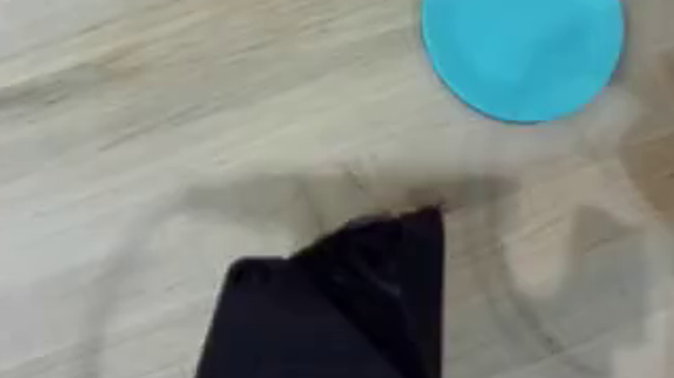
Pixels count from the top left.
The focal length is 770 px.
Q: Length of the straight line joining the spot at pixel <347, 74> and the spot at pixel <618, 269>? (in metres) Roughly is fine.
A: 0.18
Q: What is the depth value of the spot at pixel <347, 74>? (in metres) Roughly is fine.
A: 0.42
Q: At what distance from the camera does the spot at pixel <434, 163> appear? (in metres) Roughly is fine.
A: 0.42
Q: Work out how far the spot at pixel <294, 222> is from the camera's viewpoint. (in metres) Roughly is fine.
A: 0.42
Q: What is the distance between the camera and the spot at pixel <43, 265>? (in metres) Roughly is fine.
A: 0.41
Q: How distant is the spot at pixel <159, 332> from the spot at pixel <434, 163>? (in metres) Roughly is fine.
A: 0.17
